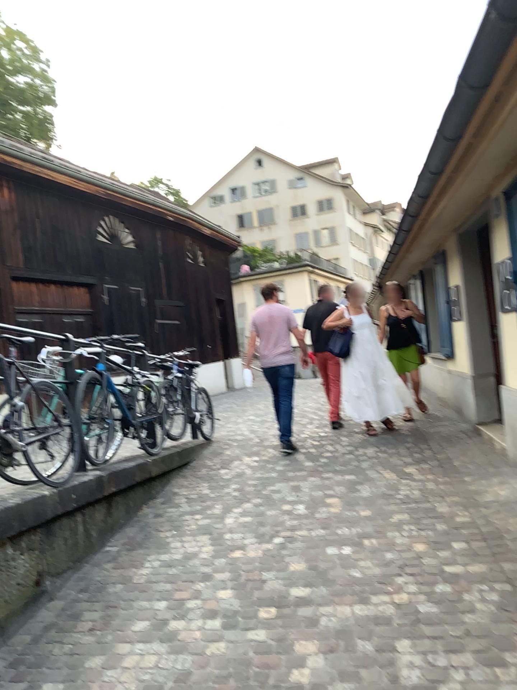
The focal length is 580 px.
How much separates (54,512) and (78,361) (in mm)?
1189

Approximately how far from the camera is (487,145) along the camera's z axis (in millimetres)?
3404

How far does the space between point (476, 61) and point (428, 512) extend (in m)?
2.77

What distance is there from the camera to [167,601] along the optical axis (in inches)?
122

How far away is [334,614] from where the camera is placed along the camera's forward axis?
2.76 metres

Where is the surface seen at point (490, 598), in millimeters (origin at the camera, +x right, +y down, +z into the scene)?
(1107, 1225, 2764)

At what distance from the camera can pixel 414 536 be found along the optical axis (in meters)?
3.56

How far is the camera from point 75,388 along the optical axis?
4121mm

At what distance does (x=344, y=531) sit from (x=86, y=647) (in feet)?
5.72

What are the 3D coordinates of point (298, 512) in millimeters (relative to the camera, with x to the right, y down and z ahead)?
(289, 1242, 4230)

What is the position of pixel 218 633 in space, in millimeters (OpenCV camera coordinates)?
(-196, 1376, 2729)

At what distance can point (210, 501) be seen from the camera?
4695 millimetres

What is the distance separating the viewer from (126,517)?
14.6 ft

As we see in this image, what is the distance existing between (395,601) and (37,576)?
1.97 m

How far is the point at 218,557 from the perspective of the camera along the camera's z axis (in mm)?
3578

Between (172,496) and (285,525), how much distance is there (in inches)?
51.9

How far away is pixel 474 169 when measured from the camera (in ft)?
13.1

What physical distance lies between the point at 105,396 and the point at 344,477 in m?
2.14
